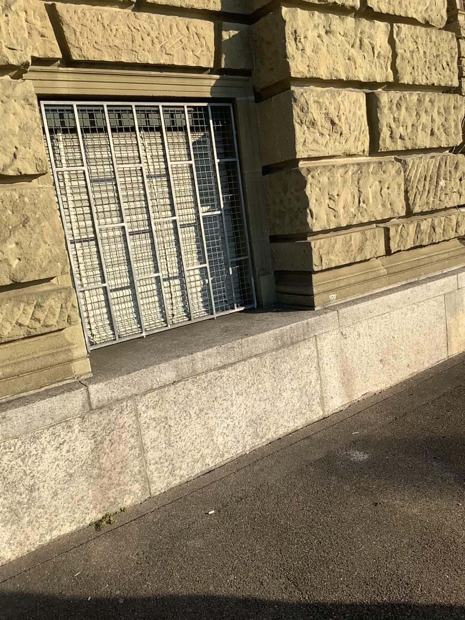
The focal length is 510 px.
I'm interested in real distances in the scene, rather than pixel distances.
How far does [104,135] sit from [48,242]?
3.66ft

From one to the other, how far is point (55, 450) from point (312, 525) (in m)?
1.29

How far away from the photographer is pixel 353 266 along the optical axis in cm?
390

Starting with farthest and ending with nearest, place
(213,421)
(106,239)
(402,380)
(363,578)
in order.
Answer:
(402,380) > (106,239) > (213,421) > (363,578)

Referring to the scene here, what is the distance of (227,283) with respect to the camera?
3988mm

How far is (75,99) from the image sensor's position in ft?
10.1

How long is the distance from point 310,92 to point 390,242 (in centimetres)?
134

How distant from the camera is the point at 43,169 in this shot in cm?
252

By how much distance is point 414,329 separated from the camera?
412 cm

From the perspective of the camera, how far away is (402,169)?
13.5 feet

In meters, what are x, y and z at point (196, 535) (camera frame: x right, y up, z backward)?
(-0.17, -1.11, -2.46)

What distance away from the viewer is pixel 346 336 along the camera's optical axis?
370cm

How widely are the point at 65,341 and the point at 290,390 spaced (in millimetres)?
1511

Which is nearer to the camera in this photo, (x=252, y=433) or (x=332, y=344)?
(x=252, y=433)

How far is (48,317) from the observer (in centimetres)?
257

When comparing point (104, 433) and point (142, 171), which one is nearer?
point (104, 433)

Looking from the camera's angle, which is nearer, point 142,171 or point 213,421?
point 213,421

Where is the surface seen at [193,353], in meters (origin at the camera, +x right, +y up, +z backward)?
(-0.22, -0.29, -2.94)

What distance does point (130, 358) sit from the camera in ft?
9.66

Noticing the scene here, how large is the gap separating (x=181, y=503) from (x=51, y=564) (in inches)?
27.0

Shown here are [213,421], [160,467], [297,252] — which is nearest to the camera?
[160,467]

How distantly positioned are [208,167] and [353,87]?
122cm

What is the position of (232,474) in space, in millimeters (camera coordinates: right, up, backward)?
(6, -986, -2953)
